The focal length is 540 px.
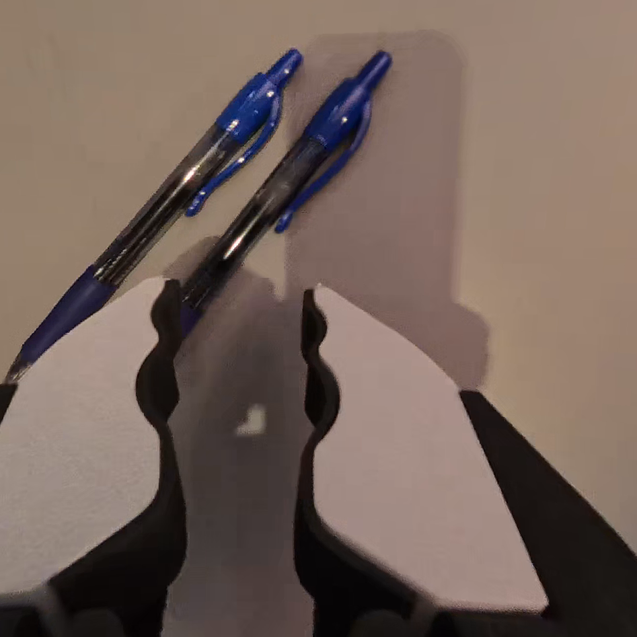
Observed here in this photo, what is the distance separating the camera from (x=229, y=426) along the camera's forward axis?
0.175 meters

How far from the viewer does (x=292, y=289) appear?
0.169 metres

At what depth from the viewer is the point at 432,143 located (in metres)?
0.161

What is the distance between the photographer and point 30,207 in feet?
0.570

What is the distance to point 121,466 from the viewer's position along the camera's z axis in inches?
2.88

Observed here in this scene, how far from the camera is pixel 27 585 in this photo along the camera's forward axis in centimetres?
5.7

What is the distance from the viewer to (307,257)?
0.168 metres

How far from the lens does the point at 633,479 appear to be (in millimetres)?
165

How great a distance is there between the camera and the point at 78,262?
174 millimetres
